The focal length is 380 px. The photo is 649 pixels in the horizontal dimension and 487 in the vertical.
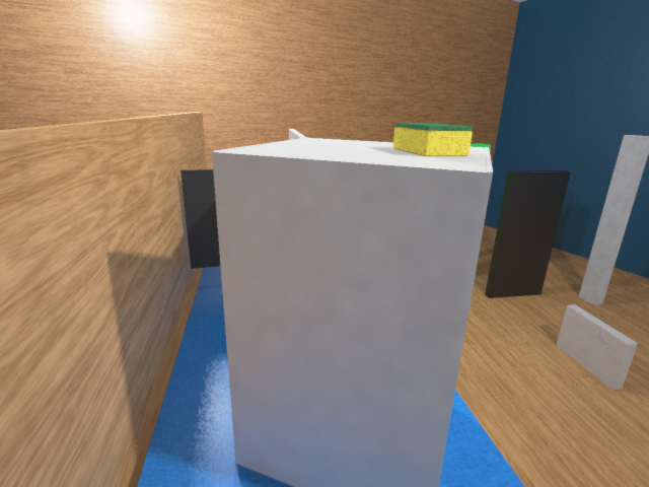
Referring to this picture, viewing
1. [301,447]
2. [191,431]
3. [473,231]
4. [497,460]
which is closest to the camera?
[473,231]

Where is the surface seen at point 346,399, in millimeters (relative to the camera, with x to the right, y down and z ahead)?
(32, 229, 555)

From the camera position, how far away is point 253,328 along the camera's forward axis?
1.905 feet

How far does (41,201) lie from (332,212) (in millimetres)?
345

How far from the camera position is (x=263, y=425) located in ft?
2.101

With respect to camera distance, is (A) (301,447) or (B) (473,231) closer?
(B) (473,231)

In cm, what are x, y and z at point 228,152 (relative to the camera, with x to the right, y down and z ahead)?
(-12.9, -12.2, 50.6)

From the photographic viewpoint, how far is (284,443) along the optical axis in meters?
0.635

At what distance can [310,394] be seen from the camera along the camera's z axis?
1.897ft

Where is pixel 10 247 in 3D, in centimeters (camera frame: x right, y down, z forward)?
(-32.2, 0.4, 38.7)

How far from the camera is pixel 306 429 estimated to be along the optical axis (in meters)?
0.605

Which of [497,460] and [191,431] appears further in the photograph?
[191,431]

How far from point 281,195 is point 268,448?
45.1 centimetres

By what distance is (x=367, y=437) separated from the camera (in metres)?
0.563

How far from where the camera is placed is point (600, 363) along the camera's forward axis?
2.065 meters

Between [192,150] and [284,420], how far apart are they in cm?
123.0

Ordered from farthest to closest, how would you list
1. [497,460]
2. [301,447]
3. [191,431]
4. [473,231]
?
[191,431]
[497,460]
[301,447]
[473,231]

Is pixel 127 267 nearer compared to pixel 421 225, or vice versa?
pixel 421 225

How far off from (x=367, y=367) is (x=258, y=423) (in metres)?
0.250

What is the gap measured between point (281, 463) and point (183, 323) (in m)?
0.702

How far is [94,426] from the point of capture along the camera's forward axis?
56.3cm

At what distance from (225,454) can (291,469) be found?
150 mm

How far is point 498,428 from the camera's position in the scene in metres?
1.744
